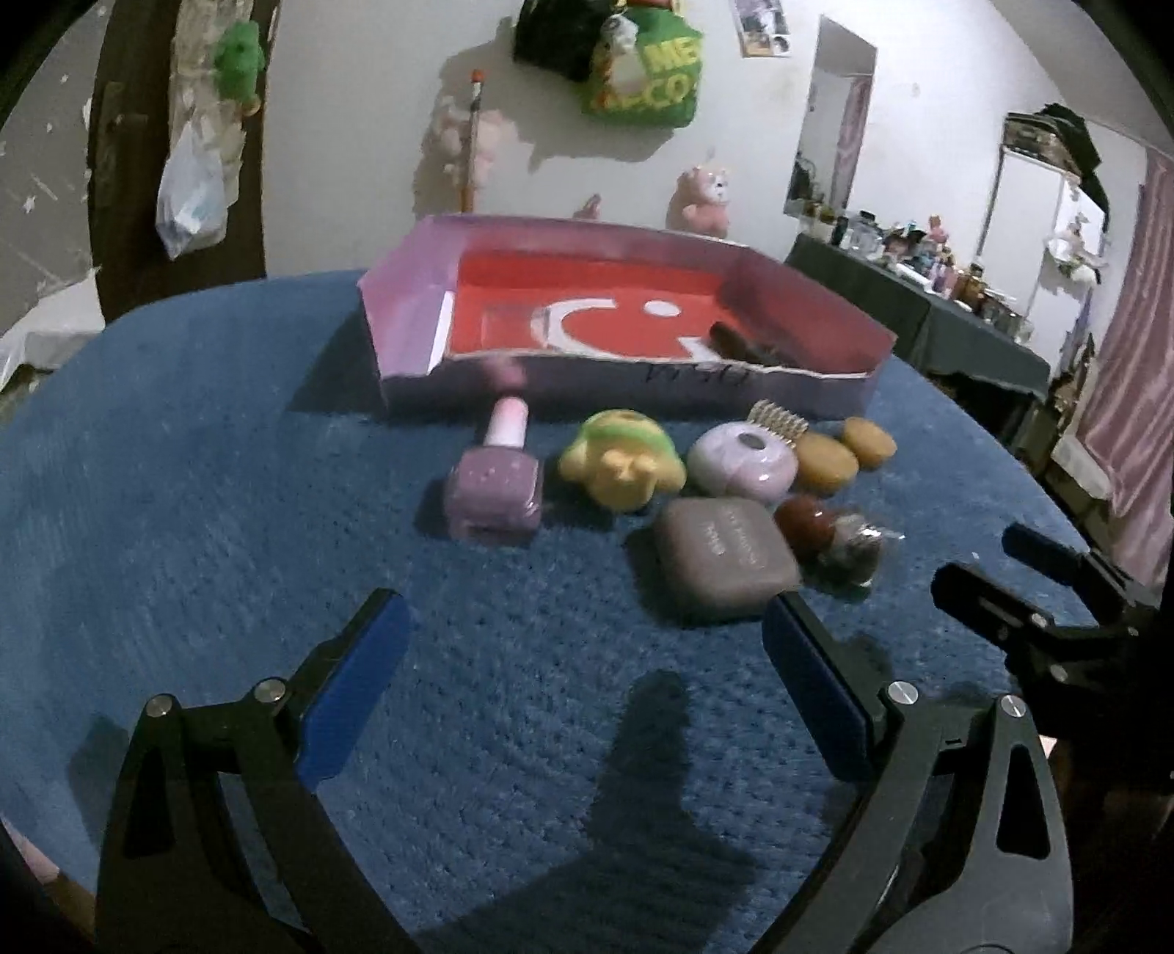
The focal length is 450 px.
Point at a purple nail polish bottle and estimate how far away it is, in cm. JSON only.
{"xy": [495, 485], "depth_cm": 15.7}
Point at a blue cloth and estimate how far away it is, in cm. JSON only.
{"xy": [572, 770], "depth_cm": 10.1}
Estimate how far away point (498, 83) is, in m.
0.93
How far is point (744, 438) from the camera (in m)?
0.19
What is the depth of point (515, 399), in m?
0.21
